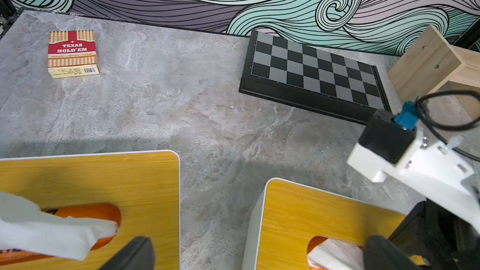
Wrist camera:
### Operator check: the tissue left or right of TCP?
right

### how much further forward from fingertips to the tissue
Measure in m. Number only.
0.084

